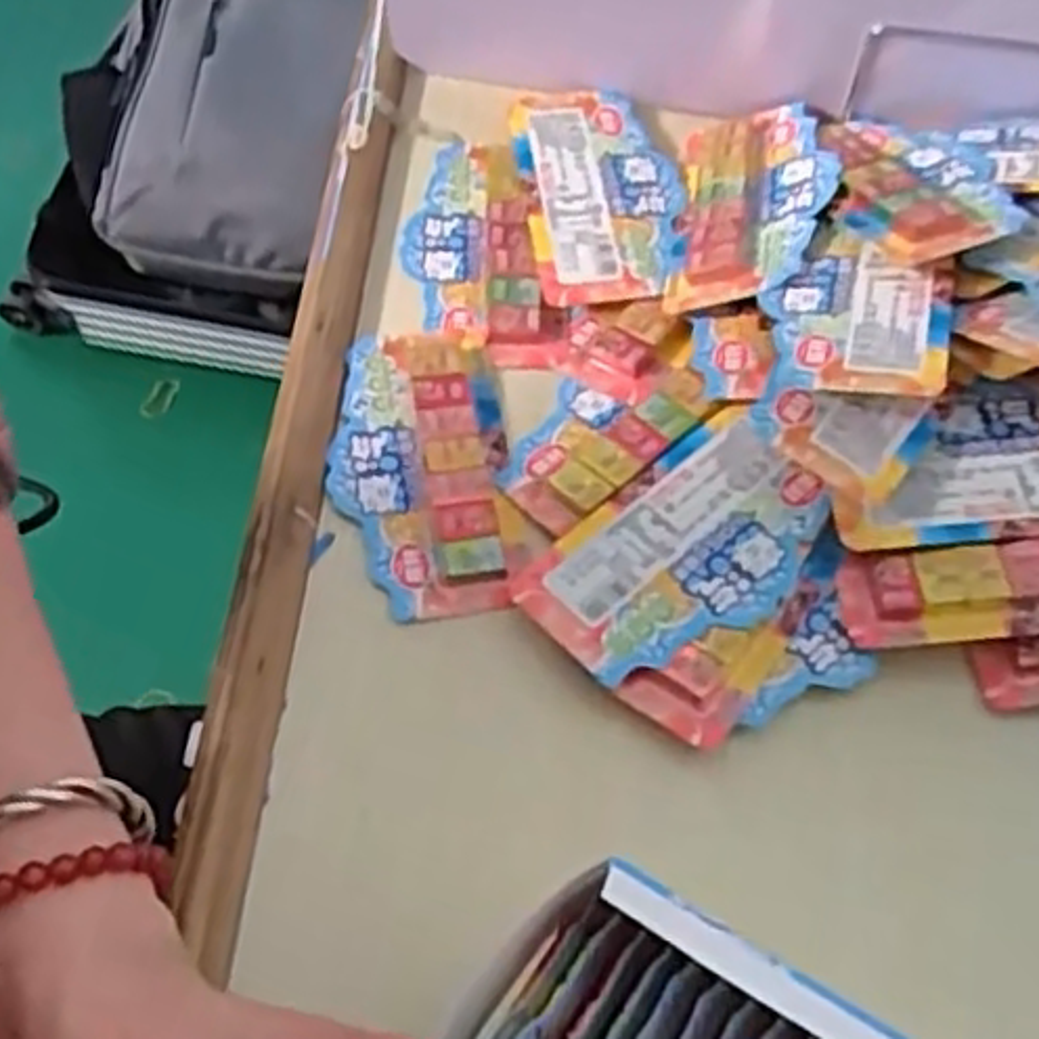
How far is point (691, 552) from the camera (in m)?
0.509
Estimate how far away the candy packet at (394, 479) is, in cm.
55.3
